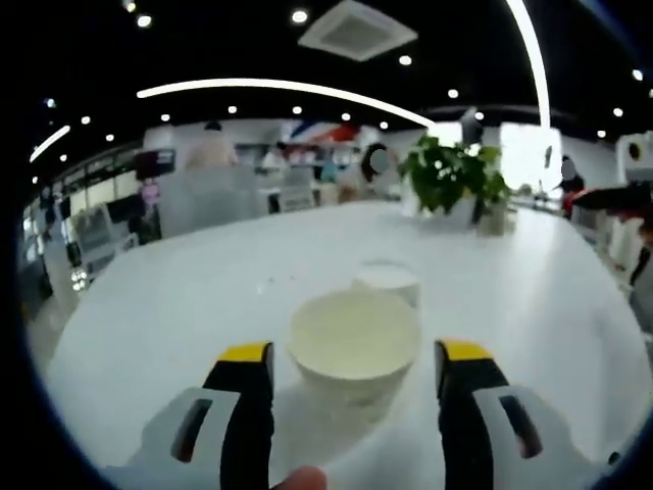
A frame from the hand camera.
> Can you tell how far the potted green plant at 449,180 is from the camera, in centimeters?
Depth: 55.4 centimeters.
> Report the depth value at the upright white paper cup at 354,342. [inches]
Roughly 4.1 inches from the viewpoint.
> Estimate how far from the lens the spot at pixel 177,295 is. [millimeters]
The spot at pixel 177,295 sits about 272 millimeters away.
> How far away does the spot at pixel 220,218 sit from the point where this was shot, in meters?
I'd estimate 0.759 meters.
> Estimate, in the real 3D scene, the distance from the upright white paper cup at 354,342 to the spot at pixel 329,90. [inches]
Best guess: 166.1 inches.
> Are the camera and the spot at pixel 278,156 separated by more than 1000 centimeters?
no
